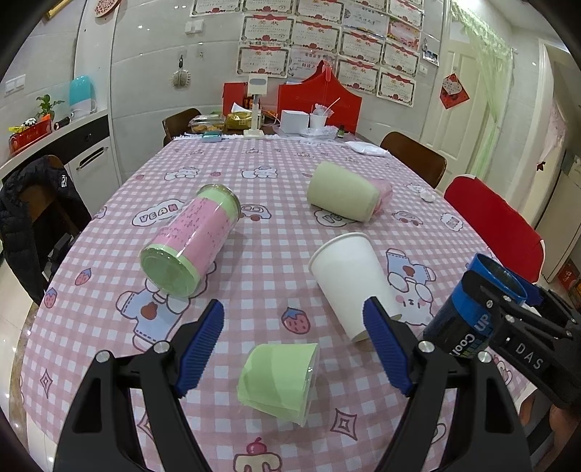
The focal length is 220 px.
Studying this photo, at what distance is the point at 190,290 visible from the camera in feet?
0.65

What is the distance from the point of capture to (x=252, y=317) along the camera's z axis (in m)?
0.21

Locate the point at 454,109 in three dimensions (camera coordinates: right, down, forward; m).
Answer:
(1.599, -1.324, 1.479)

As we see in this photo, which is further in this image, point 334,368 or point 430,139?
point 430,139

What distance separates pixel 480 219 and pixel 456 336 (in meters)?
0.65

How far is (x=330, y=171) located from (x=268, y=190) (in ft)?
0.44

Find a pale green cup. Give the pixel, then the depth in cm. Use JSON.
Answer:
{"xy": [345, 196], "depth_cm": 32.5}

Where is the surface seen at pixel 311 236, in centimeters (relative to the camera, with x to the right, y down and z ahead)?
(2.6, -0.9, 31.7)

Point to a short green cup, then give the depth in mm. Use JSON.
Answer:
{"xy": [278, 381], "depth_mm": 114}

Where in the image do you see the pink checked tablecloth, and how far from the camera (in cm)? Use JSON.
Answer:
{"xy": [261, 225], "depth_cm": 32.4}

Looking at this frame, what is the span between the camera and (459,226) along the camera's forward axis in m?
0.42

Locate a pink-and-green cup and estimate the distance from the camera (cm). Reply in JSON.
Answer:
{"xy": [189, 243], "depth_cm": 18.9}

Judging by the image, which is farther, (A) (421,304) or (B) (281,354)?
(A) (421,304)

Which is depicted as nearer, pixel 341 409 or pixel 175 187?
pixel 341 409

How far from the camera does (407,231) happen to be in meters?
0.36

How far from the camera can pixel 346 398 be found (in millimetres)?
153

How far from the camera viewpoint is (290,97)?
2.963ft

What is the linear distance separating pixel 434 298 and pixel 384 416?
173 mm

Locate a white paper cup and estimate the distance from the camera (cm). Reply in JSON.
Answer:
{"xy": [349, 283], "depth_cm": 18.8}

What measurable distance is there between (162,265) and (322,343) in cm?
16.5

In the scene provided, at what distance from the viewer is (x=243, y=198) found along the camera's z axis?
37.9 cm

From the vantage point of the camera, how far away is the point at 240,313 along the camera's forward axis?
8.23 inches
